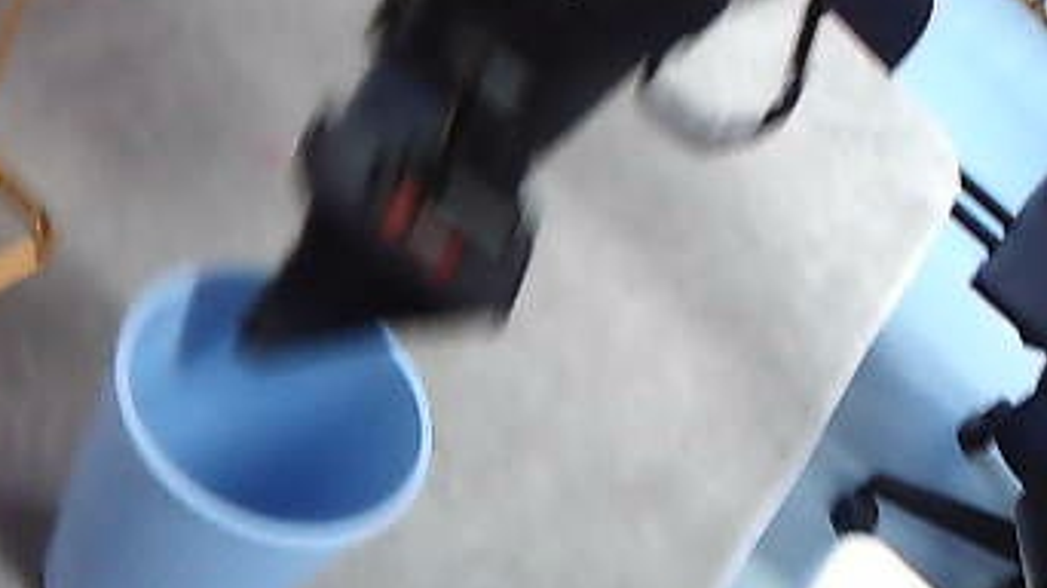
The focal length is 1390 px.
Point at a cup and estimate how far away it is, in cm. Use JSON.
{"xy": [231, 473], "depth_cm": 41.8}
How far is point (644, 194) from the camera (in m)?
0.696
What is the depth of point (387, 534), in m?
0.491
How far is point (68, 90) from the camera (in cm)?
51.5
